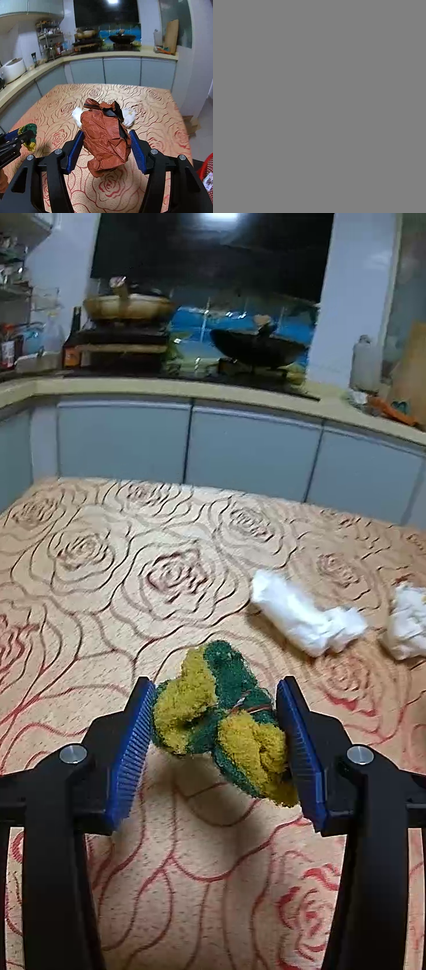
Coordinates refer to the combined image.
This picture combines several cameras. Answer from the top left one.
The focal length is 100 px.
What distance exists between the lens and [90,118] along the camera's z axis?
118mm

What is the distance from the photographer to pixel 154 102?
35.4 cm

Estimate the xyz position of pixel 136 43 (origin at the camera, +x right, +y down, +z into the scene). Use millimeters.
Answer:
(416, -884, 1162)

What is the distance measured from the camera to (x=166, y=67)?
81.4cm

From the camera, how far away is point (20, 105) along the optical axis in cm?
48.2

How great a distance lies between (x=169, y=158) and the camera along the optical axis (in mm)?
66

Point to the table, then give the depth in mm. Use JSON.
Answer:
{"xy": [156, 114], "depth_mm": 299}

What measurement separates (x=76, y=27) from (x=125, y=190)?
1.60m

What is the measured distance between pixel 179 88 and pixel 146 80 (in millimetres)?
357

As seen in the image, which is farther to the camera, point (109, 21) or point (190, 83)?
point (109, 21)

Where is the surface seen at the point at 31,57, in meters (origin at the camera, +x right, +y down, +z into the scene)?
(-0.857, -0.565, 0.819)

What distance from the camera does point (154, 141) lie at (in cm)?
22.5

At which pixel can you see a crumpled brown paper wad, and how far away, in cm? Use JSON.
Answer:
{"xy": [106, 139], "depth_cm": 10.0}

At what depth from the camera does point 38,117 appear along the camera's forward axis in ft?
1.14

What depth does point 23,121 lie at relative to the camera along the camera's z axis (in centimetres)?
32.9

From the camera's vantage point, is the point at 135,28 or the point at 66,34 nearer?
the point at 135,28

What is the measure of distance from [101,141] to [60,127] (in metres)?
0.24

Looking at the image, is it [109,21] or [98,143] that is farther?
[109,21]

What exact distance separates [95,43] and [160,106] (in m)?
0.95
